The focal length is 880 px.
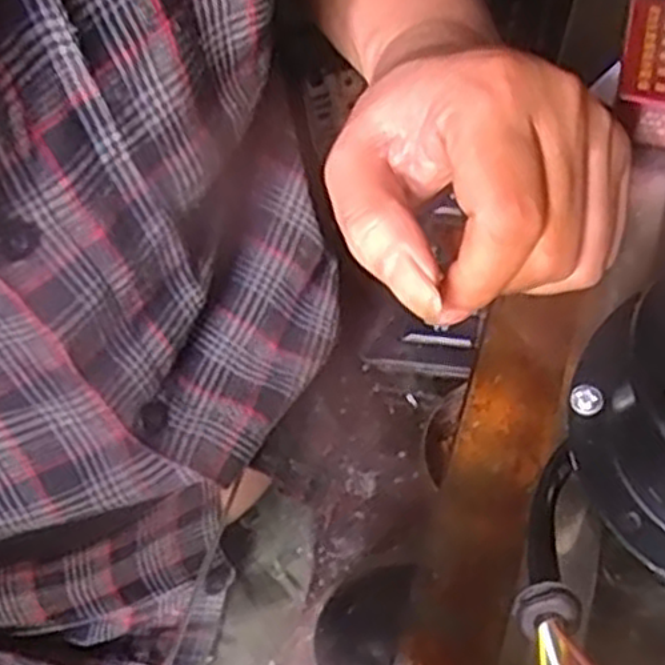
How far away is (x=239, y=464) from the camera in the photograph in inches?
15.24

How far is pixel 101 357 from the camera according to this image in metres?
0.341

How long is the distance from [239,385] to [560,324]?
146 millimetres

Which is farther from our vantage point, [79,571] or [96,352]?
[79,571]

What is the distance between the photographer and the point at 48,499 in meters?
0.359

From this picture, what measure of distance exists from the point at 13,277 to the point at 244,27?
112mm

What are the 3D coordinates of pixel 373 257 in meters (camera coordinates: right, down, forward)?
(0.014, -0.022, 0.279)

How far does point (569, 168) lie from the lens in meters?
0.279

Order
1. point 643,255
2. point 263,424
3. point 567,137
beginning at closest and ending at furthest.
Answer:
1. point 567,137
2. point 643,255
3. point 263,424

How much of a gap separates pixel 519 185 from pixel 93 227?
139 millimetres

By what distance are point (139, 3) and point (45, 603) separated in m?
0.285

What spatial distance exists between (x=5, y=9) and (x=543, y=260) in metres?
0.158

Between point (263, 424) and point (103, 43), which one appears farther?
point (263, 424)

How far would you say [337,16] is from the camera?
1.338ft

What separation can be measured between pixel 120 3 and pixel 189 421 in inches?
6.33

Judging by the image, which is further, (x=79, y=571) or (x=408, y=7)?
(x=79, y=571)

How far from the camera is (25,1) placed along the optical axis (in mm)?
262

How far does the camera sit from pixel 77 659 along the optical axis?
1.523ft

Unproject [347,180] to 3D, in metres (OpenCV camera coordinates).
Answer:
(0.006, -0.047, 0.295)

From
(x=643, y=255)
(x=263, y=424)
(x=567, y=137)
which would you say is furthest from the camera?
(x=263, y=424)

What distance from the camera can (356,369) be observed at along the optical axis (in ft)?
1.490

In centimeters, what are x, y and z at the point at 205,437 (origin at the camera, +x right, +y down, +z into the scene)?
(-5.2, 4.5, 37.8)

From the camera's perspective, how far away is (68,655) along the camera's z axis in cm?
46.4
